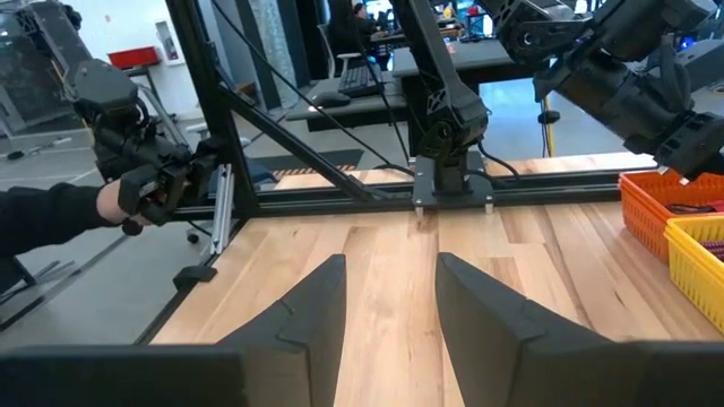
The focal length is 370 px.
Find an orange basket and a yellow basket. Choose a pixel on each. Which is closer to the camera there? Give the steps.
Orange basket: at (647, 197), depth ≈ 40.7 cm
Yellow basket: at (695, 265), depth ≈ 33.6 cm
Depths: 33.6 < 40.7
Closer to the camera: yellow basket
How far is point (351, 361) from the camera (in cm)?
36.1
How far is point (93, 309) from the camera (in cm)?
185.7
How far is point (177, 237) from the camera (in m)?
2.408
